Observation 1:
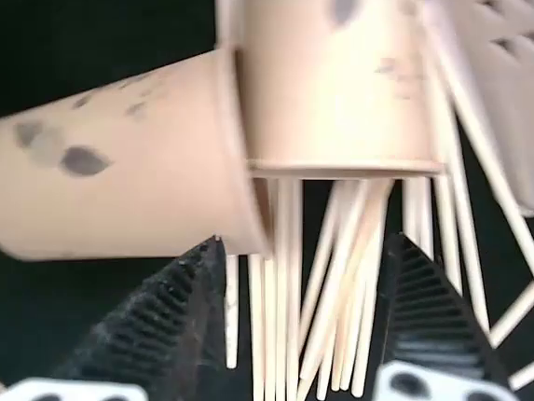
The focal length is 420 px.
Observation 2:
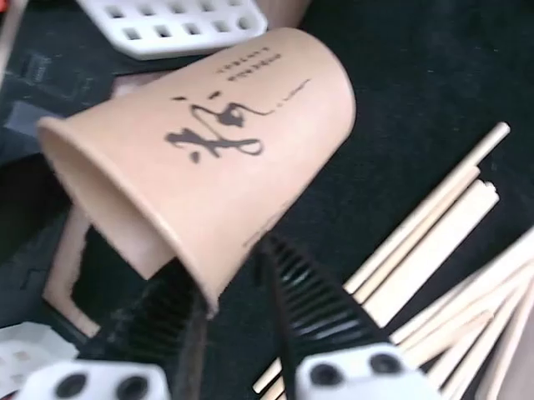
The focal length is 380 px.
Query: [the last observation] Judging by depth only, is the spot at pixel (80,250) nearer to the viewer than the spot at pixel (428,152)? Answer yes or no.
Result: Yes
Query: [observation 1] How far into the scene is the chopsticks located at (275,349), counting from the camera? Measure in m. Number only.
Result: 0.206
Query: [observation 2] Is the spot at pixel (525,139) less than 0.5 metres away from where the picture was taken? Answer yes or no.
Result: Yes
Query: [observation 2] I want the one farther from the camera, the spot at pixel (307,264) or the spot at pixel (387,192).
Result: spot at pixel (387,192)
